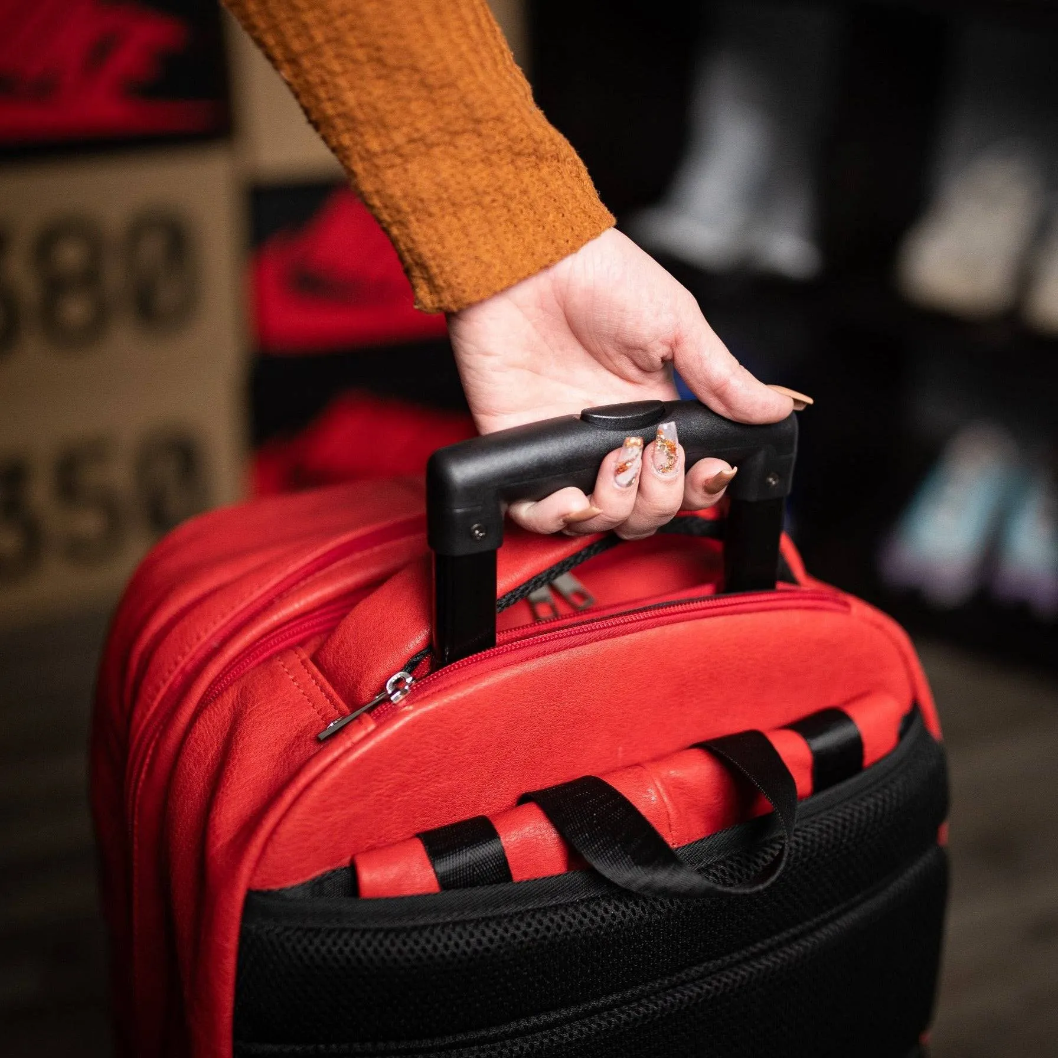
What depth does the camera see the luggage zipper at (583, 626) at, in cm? 79.7 cm
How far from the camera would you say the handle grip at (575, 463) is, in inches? 30.6 in
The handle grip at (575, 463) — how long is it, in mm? 160 mm
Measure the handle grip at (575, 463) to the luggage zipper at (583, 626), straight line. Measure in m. 0.073 m
